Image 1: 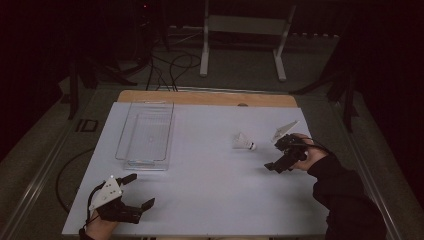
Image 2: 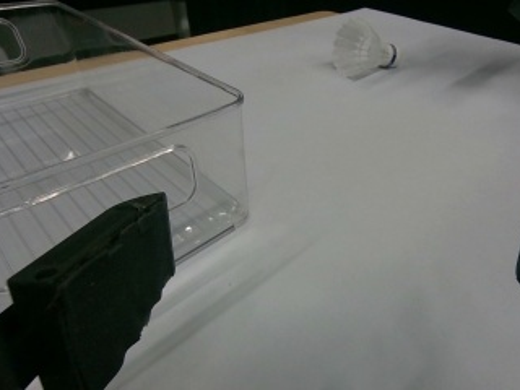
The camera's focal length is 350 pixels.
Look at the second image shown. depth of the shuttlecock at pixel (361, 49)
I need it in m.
approximately 0.396 m

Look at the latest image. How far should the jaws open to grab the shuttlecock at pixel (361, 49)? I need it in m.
approximately 0.064 m

